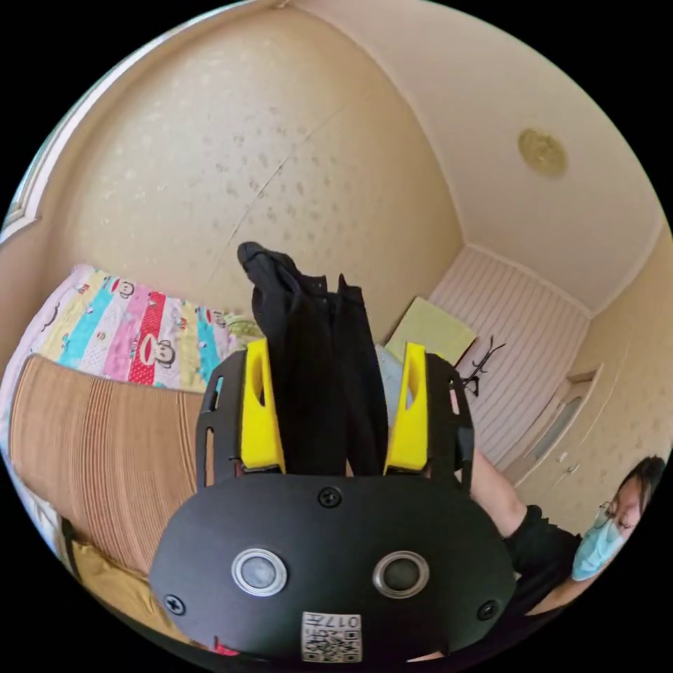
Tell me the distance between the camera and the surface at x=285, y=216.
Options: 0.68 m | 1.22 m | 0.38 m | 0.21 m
1.22 m
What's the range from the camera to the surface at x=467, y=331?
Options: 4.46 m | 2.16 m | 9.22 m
2.16 m
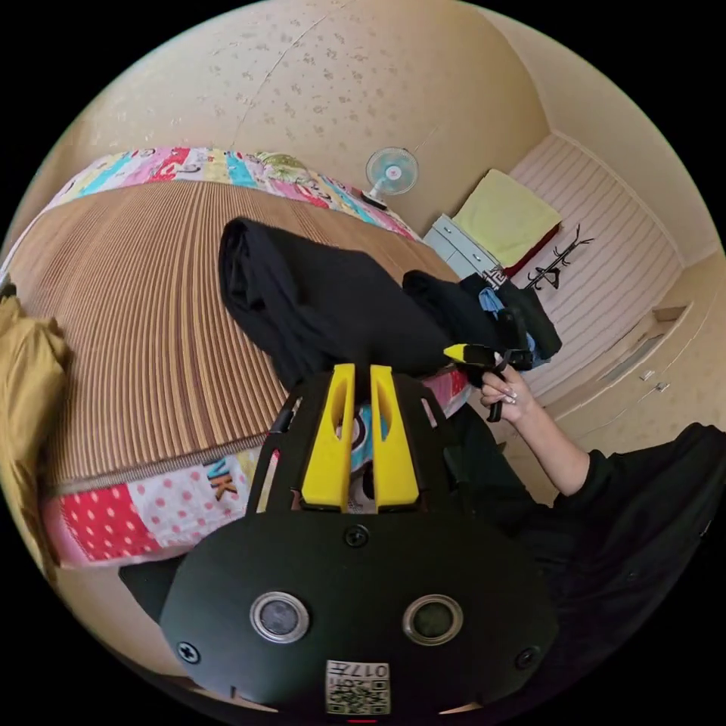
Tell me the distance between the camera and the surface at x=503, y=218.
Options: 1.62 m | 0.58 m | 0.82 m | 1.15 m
1.62 m
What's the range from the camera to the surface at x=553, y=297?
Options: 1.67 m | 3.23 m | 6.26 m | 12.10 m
1.67 m
